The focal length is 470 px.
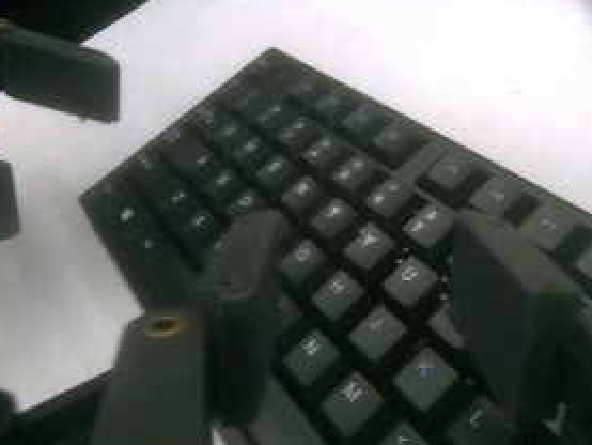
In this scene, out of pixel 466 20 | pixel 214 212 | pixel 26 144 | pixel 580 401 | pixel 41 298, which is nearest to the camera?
pixel 580 401

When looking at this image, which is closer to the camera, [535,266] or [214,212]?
[535,266]

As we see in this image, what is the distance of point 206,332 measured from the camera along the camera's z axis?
0.07 m

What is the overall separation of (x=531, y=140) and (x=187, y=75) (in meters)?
0.21

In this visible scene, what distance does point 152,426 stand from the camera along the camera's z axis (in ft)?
0.17

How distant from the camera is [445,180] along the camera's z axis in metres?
0.16

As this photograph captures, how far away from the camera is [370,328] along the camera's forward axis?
0.14 metres

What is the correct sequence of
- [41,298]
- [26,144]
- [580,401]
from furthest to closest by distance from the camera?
[26,144] > [41,298] > [580,401]

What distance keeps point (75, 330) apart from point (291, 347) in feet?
0.35

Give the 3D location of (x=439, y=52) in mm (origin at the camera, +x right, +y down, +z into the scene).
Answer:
(75, -89, 236)

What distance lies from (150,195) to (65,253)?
6.0cm

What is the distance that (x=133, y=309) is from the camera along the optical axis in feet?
0.66

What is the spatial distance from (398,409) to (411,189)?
0.07 m

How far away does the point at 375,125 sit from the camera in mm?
188

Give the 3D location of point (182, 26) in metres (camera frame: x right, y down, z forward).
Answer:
(-0.081, -0.141, 0.337)

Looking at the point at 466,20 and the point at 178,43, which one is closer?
the point at 466,20

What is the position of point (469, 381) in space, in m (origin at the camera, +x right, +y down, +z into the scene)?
(0.047, 0.043, 0.123)

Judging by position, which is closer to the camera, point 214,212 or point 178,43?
point 214,212

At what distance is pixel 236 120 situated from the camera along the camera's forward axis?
220 millimetres

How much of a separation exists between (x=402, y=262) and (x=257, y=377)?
0.290ft

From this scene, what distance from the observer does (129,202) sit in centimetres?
21.3

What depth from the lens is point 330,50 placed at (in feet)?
0.87

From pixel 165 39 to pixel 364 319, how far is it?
0.27m
